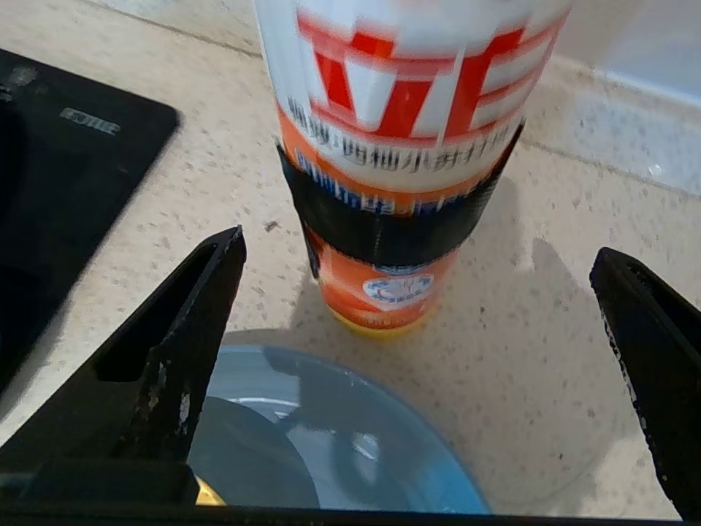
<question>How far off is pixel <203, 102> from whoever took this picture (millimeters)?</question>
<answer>Its depth is about 260 millimeters.</answer>
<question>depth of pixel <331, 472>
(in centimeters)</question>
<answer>18.2 centimeters from the camera.</answer>
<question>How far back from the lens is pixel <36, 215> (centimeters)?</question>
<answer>Roughly 23.0 centimeters.</answer>
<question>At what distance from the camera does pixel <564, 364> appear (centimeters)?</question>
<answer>Roughly 20.5 centimeters from the viewpoint.</answer>
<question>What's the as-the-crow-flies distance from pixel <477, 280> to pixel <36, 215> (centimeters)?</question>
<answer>It's about 21.1 centimeters.</answer>
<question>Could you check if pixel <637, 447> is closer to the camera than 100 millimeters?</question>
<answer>no</answer>
